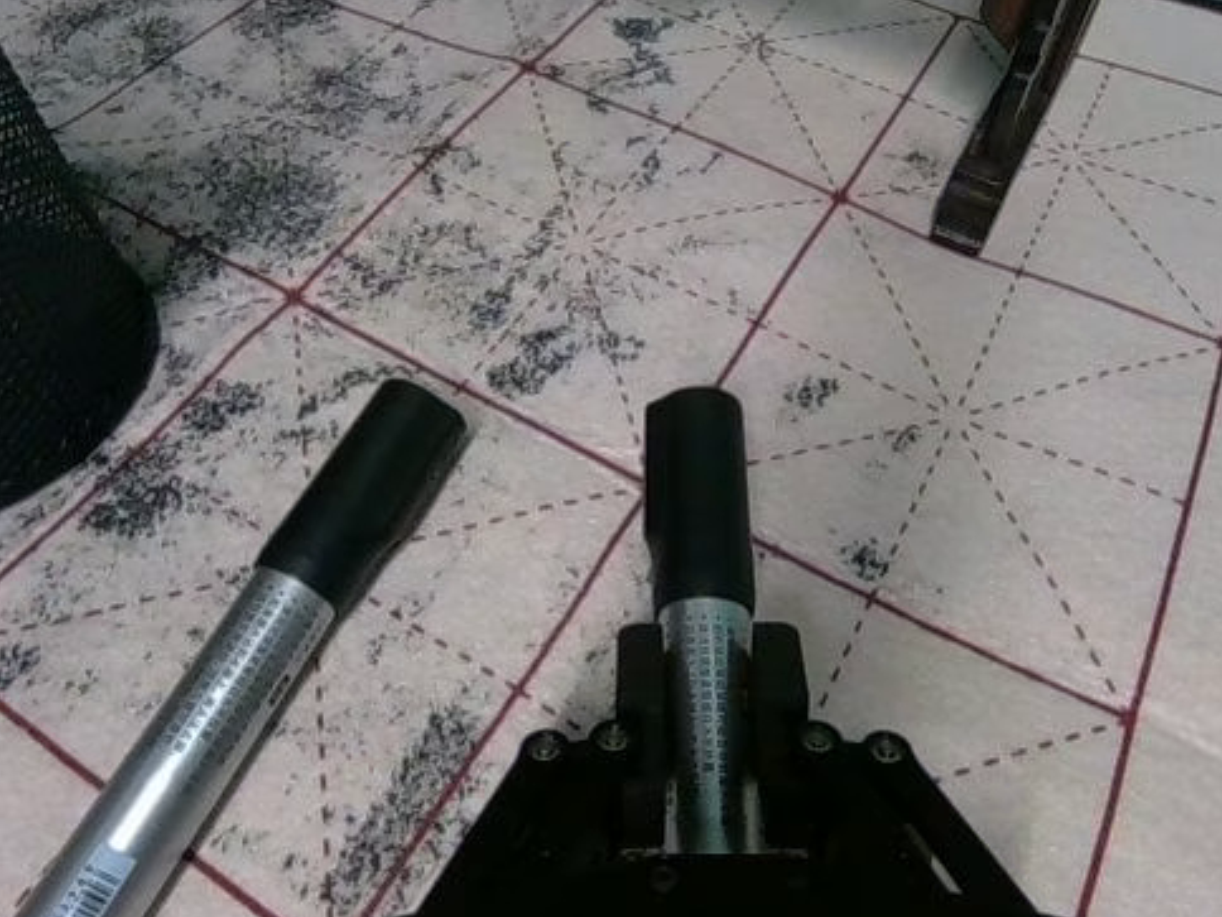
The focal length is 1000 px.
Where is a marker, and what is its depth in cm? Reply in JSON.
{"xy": [390, 466], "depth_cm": 19.3}
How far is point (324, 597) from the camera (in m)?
0.179
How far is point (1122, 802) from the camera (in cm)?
16.9
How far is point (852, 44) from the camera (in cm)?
30.3
